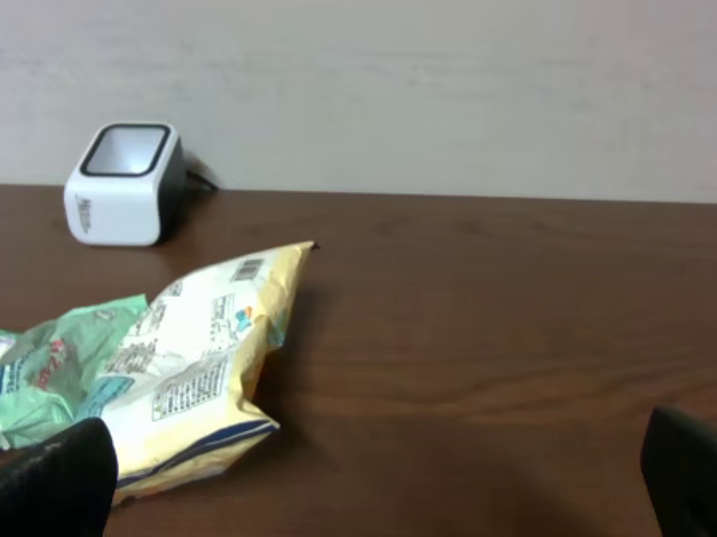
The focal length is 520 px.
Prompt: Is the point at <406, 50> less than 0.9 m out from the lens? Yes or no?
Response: Yes.

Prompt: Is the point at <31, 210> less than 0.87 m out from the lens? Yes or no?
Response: Yes.

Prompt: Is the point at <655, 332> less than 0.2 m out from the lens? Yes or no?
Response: No.

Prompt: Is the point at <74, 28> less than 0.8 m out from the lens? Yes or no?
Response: Yes.

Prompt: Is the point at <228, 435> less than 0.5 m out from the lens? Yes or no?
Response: Yes.

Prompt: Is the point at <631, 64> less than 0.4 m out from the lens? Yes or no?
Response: No.

